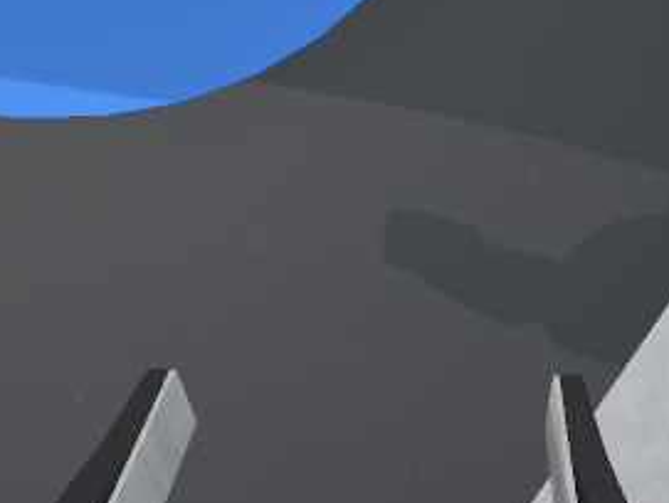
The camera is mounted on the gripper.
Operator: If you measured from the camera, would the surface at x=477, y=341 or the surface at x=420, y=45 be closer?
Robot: The surface at x=420, y=45.
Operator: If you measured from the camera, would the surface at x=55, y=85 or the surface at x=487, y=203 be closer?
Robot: The surface at x=55, y=85.
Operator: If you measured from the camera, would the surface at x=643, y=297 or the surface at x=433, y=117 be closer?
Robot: The surface at x=433, y=117.
